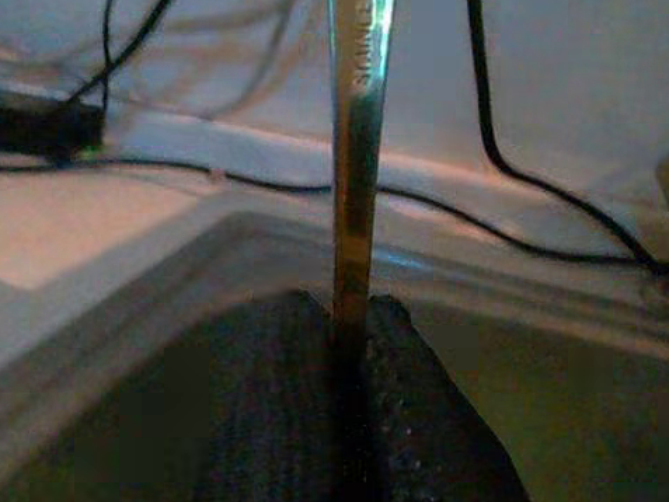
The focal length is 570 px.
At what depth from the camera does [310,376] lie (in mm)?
71

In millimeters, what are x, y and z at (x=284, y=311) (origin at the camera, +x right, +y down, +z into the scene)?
(-8, 9, 84)

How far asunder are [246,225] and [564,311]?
0.18 meters

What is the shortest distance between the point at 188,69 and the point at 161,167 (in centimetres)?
7.0

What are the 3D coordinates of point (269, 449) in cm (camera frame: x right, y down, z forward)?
(-0.7, 2.2, 6.1)

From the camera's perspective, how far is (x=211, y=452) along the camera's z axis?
0.06 m

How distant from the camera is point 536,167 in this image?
0.35 metres

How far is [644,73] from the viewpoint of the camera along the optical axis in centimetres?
32.3

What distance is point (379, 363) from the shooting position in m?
0.08

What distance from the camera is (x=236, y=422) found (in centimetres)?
6.6

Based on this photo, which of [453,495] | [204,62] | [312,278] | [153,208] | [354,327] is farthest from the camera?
[204,62]

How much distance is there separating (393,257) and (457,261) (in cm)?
3.8

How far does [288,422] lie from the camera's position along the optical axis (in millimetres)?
64

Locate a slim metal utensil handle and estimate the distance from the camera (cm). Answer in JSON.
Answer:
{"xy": [358, 112], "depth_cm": 7.6}

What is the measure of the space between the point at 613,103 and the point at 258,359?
12.69 inches

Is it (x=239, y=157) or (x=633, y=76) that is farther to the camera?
(x=239, y=157)

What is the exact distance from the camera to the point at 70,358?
197 mm

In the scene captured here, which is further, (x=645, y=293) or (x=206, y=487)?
(x=645, y=293)
